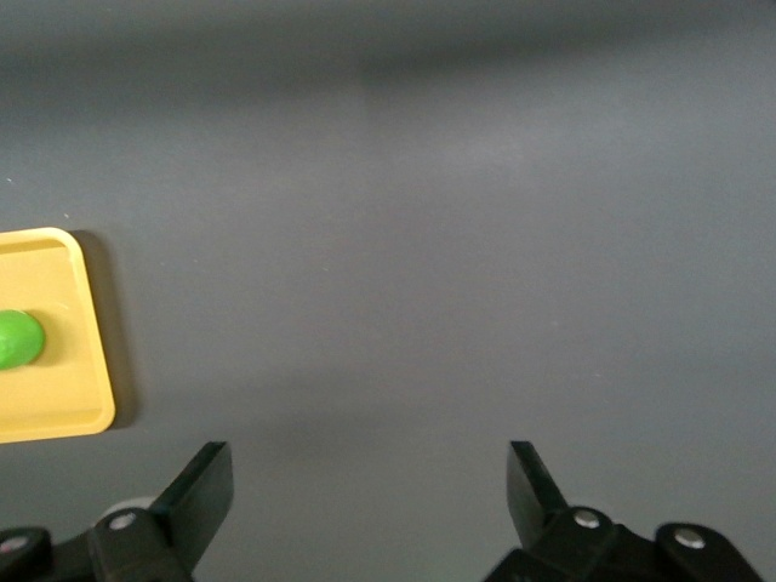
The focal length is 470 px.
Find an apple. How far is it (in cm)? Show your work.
Pixel: (18, 338)
Opposite edges: (23, 312), (23, 365)
Size in the image = 365 - 312 = 53 px
Physical size ~ 6.7 cm
Distance from the camera = focal length * physical size / size in the image = 470 * 6.7 / 53 = 59.4 cm
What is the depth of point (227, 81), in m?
0.550
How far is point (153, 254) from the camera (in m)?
0.583
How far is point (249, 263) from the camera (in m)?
0.580
